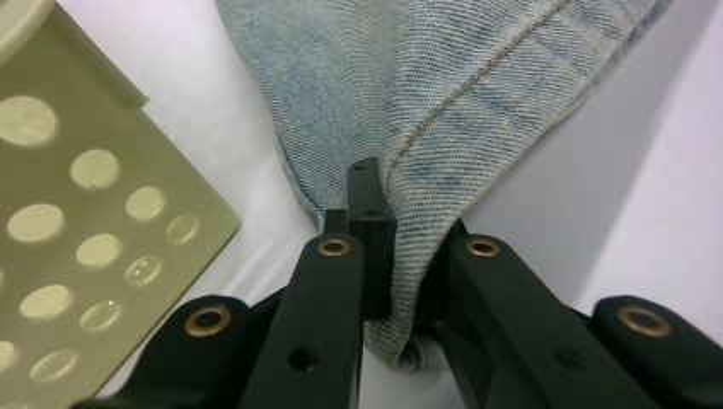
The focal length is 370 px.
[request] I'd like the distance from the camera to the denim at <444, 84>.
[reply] The camera is 0.092 m from the denim at <444, 84>.
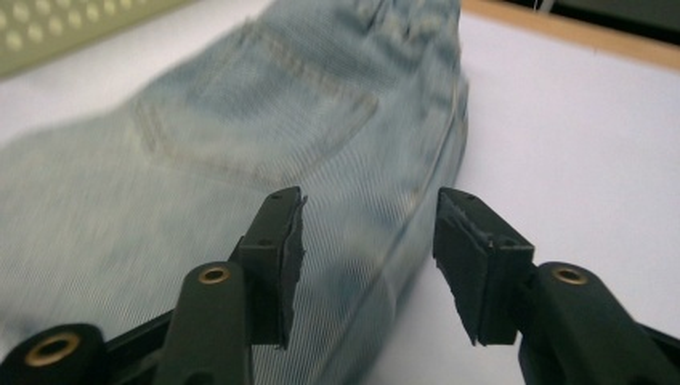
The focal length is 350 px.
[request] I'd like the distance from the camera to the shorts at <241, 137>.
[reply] The camera is 0.213 m from the shorts at <241, 137>.
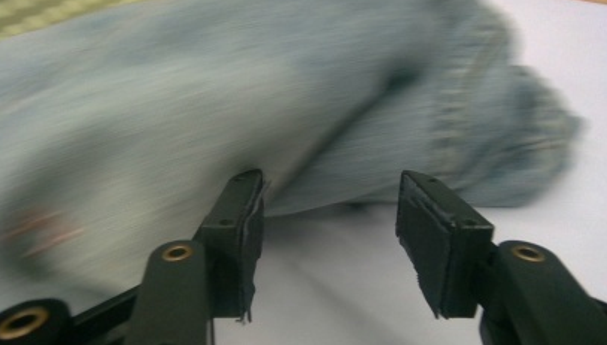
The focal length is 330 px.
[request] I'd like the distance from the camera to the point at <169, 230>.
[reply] The camera is 0.094 m from the point at <169, 230>.
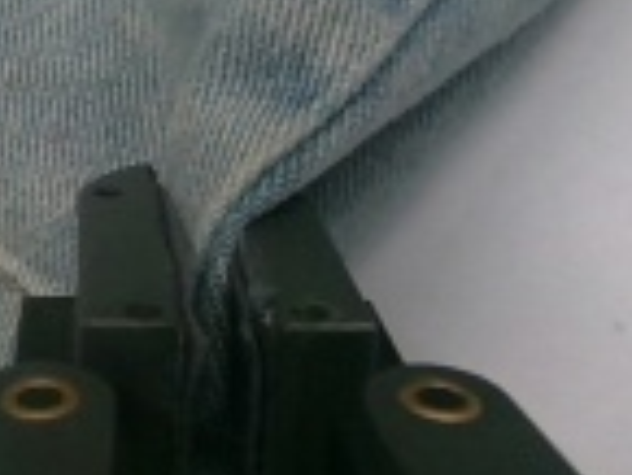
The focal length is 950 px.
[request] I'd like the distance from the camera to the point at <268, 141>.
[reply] The camera is 0.096 m from the point at <268, 141>.
